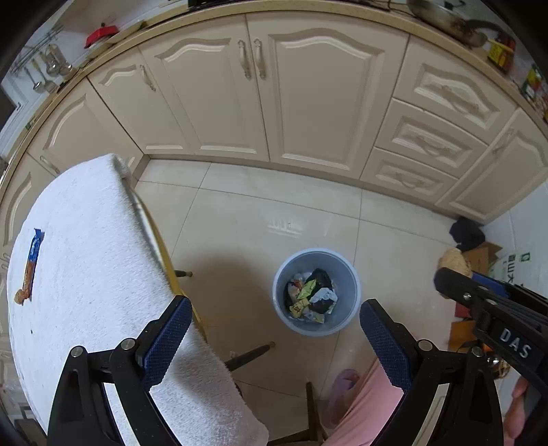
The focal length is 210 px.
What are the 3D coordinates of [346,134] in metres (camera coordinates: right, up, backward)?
(0.242, 0.365, -0.645)

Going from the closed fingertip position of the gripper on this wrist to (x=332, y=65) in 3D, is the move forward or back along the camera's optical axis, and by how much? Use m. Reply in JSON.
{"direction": "forward", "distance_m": 0.281}

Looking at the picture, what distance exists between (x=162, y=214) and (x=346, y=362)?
41.27 inches

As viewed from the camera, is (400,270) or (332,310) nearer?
(332,310)

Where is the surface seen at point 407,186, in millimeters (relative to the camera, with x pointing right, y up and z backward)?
(562, 233, -777)

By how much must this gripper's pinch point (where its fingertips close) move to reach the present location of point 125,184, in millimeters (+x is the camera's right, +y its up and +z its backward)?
(-141, 89, -32)

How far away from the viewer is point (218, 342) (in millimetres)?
753

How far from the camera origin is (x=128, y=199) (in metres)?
0.149

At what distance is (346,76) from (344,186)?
0.553 m

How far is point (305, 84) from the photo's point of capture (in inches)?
19.70

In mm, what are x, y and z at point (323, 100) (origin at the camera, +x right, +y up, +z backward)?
(146, 424, -540)

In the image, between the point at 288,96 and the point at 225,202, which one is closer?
the point at 288,96

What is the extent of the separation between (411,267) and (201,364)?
3.081ft

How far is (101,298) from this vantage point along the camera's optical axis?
127 millimetres

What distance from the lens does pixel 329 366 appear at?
2.300 ft

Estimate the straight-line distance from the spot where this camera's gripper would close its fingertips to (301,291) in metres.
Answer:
0.587

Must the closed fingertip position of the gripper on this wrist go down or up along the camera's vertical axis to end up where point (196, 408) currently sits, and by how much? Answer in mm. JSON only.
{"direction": "down", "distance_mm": 70}

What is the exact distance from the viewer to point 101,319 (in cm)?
12.2

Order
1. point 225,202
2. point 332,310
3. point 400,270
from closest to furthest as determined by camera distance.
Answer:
point 332,310 < point 400,270 < point 225,202

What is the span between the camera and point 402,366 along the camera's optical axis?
0.198 feet

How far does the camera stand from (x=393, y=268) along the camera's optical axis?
807 millimetres

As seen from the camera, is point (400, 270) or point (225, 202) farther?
point (225, 202)

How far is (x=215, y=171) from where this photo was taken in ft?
3.311

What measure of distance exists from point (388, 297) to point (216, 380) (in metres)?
0.837

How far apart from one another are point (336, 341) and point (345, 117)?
785 mm

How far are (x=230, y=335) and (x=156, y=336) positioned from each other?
76.9 centimetres

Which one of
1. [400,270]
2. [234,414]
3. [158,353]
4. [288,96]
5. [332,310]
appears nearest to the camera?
[158,353]
